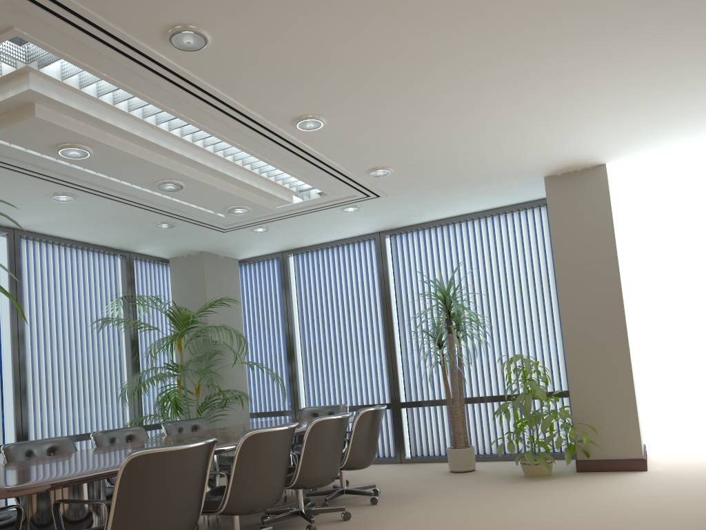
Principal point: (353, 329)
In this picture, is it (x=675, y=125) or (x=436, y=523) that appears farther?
(x=675, y=125)

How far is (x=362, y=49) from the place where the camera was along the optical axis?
3.60 metres

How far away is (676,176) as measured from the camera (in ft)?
22.1

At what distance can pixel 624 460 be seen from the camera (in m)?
5.90

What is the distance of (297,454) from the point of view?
14.8ft

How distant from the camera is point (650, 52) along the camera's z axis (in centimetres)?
394

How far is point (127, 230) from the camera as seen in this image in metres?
6.96

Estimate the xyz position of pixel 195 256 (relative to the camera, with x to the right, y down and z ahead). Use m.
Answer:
(-2.15, -1.00, 8.32)

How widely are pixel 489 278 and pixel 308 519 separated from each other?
4.11 m

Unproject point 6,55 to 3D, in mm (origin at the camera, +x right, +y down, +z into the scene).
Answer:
(-1956, -1546, 3432)

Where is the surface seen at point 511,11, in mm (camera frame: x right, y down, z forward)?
(875, -1751, 3347)

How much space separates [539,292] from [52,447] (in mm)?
5401

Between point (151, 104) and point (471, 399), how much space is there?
16.5 ft

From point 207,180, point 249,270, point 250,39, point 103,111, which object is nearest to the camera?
point 250,39

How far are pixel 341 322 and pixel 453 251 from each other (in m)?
1.81

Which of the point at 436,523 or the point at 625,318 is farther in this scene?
the point at 625,318

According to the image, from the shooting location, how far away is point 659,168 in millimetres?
6416

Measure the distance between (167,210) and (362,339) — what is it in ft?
10.4

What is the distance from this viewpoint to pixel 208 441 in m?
3.32

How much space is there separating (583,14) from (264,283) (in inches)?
246

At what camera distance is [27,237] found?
6.66 m

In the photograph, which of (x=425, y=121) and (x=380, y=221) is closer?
(x=425, y=121)

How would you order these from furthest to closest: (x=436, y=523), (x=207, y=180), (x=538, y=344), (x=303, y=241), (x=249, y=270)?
1. (x=249, y=270)
2. (x=303, y=241)
3. (x=538, y=344)
4. (x=207, y=180)
5. (x=436, y=523)
